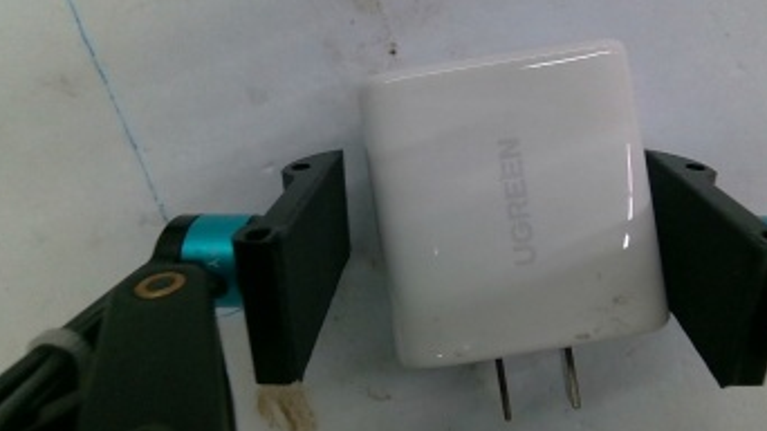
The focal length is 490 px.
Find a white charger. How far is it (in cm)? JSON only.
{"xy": [505, 147], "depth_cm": 8.2}
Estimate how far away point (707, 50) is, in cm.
10.6
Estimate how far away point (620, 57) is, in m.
0.082
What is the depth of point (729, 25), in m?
0.106
